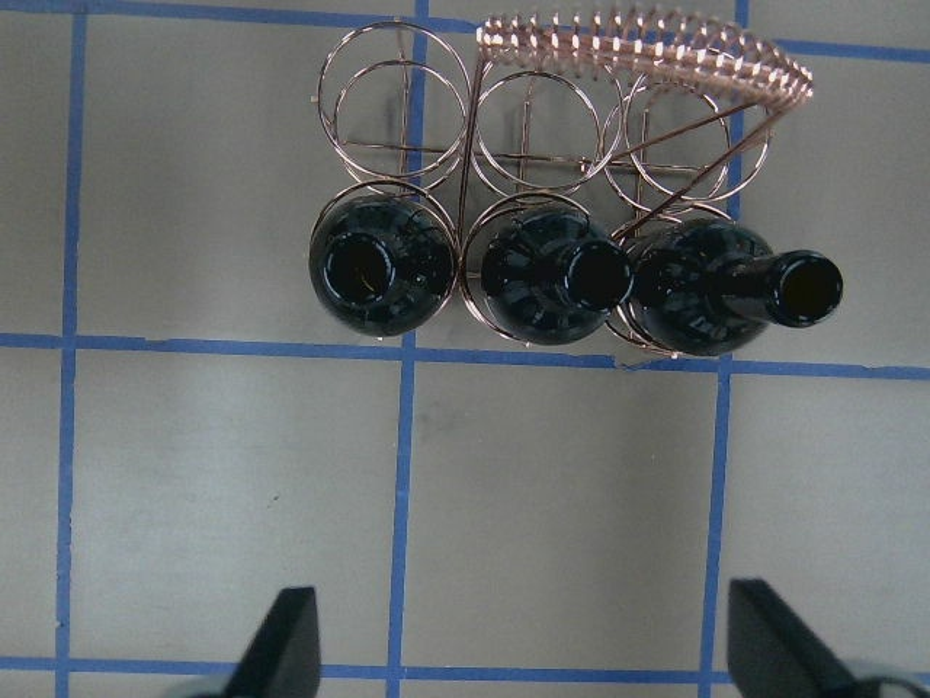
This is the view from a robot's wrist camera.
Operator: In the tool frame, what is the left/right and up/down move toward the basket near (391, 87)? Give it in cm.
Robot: left: 6.9 / up: 21.7
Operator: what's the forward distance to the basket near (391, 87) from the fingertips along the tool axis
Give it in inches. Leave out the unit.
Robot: 13.8
